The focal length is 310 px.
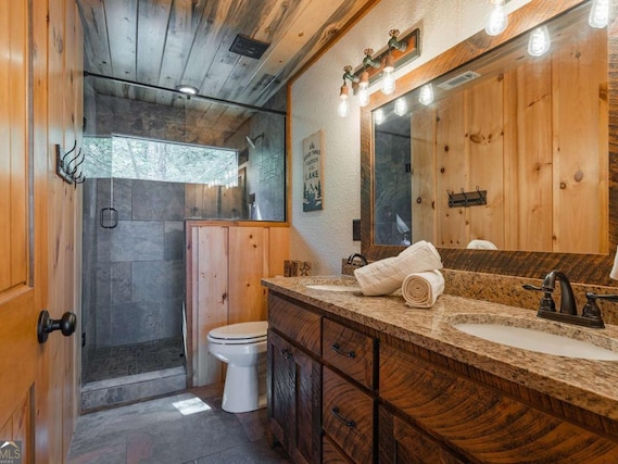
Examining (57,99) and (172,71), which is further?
(172,71)

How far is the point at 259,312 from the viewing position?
2.54m

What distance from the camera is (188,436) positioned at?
169 cm

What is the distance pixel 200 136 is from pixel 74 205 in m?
1.62

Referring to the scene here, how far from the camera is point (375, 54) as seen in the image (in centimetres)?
169

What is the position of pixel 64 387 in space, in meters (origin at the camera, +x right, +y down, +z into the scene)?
(-1.17, 0.74, 1.42)

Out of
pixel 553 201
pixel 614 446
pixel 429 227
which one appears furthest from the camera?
pixel 429 227

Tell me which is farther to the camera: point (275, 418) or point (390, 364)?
point (275, 418)

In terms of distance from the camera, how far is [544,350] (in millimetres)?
841

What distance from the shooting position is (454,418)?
688 millimetres

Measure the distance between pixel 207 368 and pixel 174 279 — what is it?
115 cm

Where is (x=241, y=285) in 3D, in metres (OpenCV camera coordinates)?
(-0.55, 0.43, 2.47)

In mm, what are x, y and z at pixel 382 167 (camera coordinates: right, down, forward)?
(409, -357, 1720)

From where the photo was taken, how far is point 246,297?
8.16 feet

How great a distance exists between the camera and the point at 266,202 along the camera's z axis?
9.18 ft

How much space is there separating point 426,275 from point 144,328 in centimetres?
286

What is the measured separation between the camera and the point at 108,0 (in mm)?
1684

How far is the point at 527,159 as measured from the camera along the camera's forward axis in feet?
3.59

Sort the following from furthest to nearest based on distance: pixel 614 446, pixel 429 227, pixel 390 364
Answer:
1. pixel 429 227
2. pixel 390 364
3. pixel 614 446

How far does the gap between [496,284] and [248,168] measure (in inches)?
92.2

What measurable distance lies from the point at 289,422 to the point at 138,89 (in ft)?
9.82

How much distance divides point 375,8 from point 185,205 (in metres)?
2.36

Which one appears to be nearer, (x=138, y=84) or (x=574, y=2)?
(x=574, y=2)
